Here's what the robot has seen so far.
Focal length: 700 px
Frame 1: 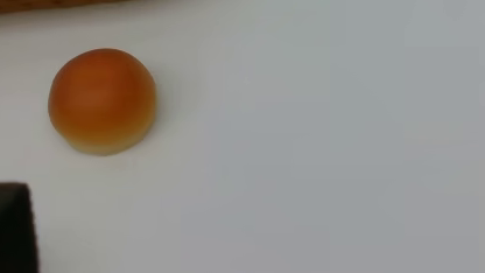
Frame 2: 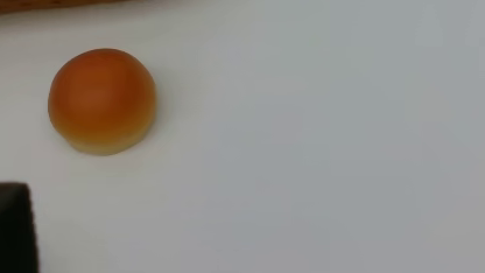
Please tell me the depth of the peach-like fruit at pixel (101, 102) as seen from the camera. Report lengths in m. Roughly 0.422 metres
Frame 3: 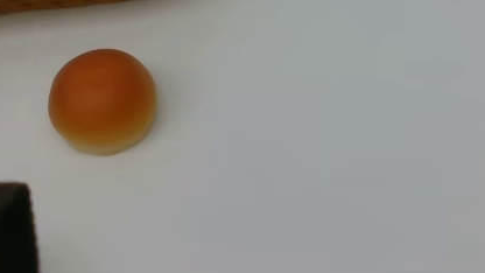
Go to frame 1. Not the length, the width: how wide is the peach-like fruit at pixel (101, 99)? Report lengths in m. Roughly 0.066 metres
